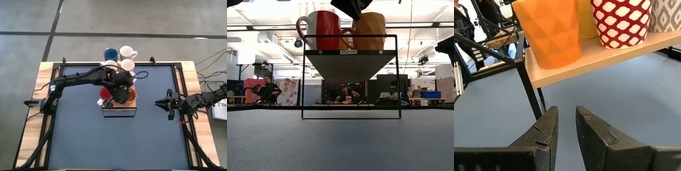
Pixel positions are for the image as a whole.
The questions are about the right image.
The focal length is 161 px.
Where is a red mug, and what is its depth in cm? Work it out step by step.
Position in the image: (621, 21)
Edges: (595, 24), (648, 24)
Size in pixels = 648 - 595 = 53 px
True size ≈ 7.3 cm
Distance = focal length * true size / size in pixels = 161 * 7.3 / 53 = 22.2 cm
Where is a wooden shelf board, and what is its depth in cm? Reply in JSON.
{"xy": [595, 61], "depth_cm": 21.7}
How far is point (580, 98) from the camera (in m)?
0.381
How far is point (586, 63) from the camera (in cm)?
21.9
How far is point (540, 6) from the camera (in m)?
0.175
